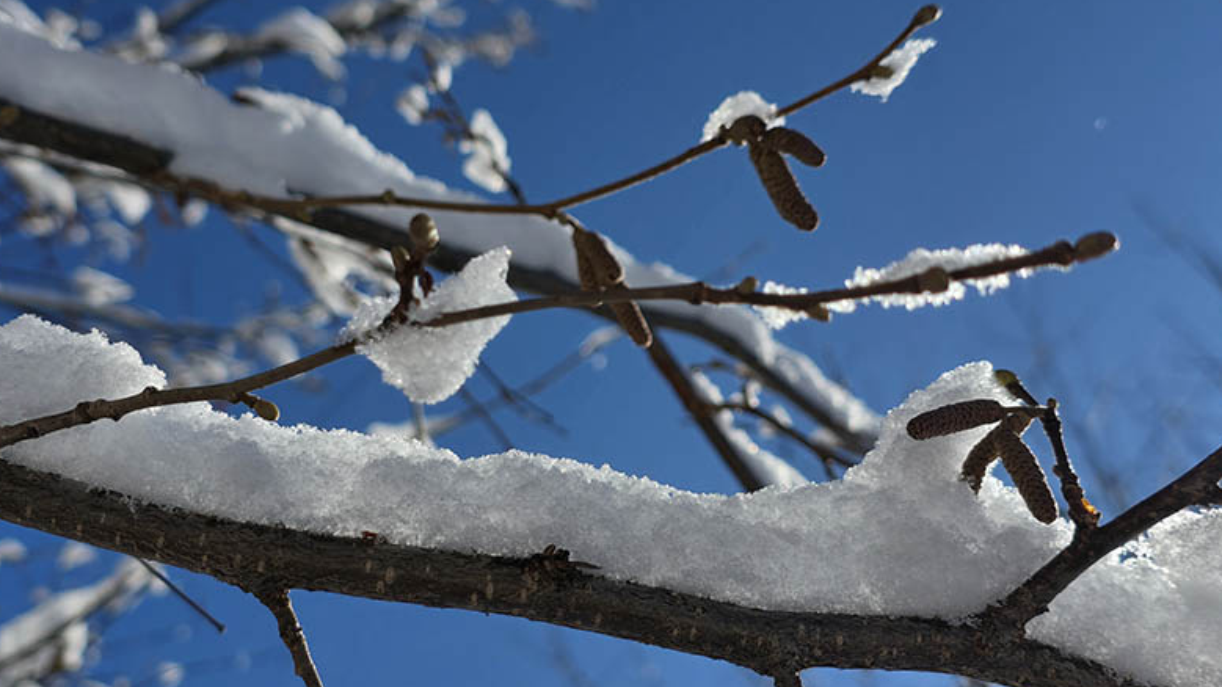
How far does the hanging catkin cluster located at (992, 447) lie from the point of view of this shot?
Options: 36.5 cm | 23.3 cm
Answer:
23.3 cm
